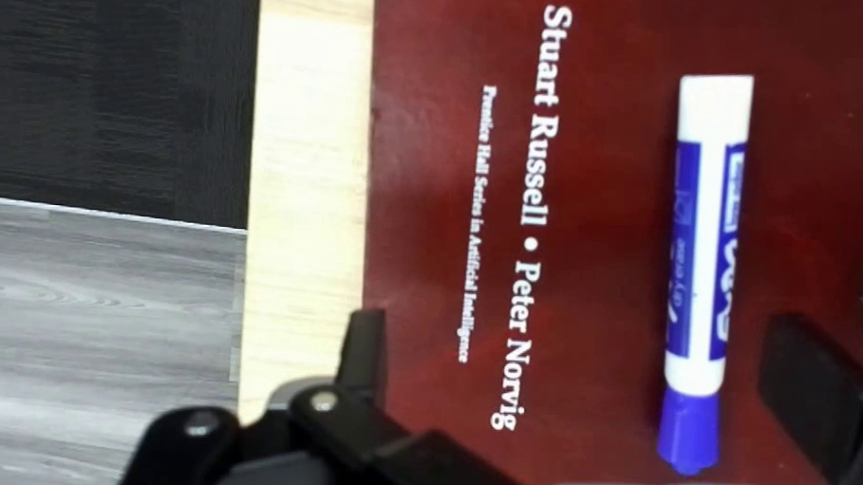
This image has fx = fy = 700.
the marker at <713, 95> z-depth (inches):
7.5
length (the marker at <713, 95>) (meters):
0.124
